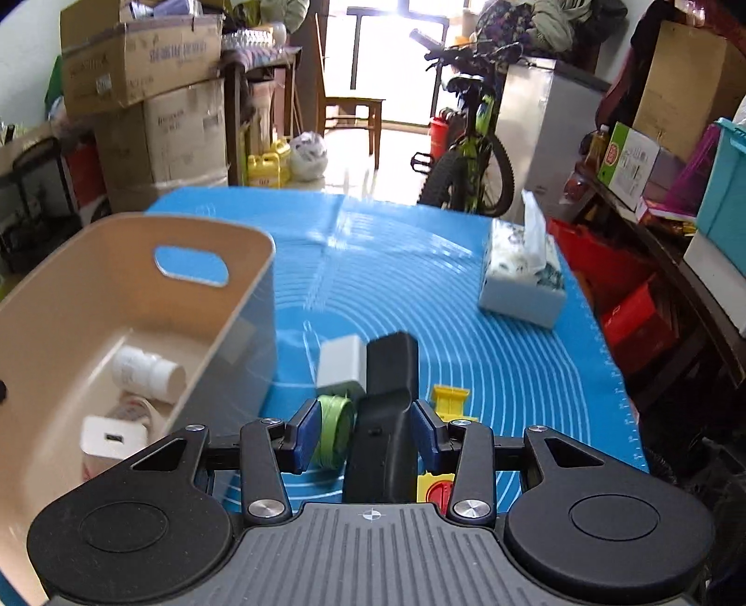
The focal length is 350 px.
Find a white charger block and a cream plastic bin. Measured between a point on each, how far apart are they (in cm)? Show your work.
White charger block: at (343, 358), depth: about 26.9 cm
Cream plastic bin: at (102, 293), depth: about 25.6 cm
Gap across the image: about 23.9 cm
Depth gap = 26.9 - 25.6 = 1.3 cm
Total distance = sqrt(gap across the image^2 + depth gap^2) = sqrt(23.9^2 + 1.3^2) = 23.9 cm
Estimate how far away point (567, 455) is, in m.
0.076
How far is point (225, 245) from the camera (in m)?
0.241
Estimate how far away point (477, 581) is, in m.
0.040
